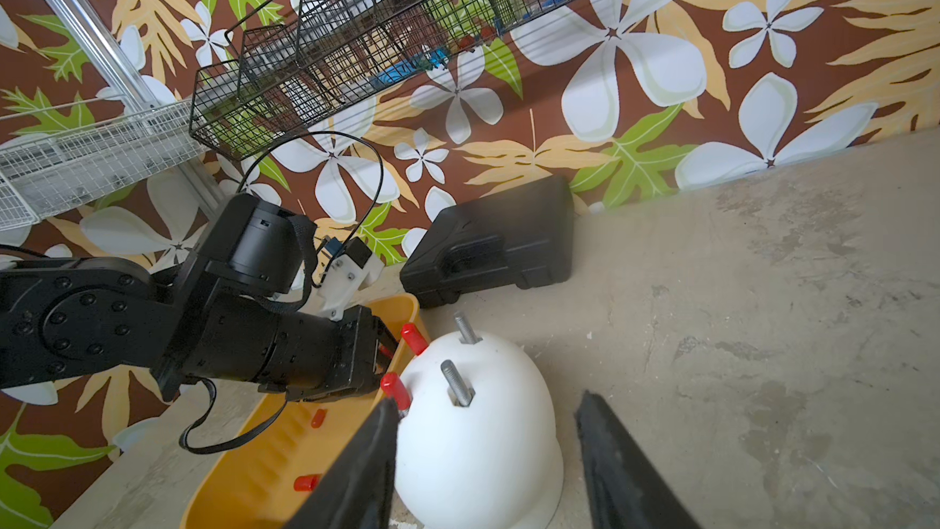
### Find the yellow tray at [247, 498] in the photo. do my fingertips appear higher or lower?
higher

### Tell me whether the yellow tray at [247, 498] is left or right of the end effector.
left

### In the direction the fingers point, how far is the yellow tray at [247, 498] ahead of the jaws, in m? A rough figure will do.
0.12 meters

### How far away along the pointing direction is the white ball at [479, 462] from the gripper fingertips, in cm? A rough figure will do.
6 centimeters

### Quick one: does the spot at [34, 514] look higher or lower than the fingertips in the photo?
lower

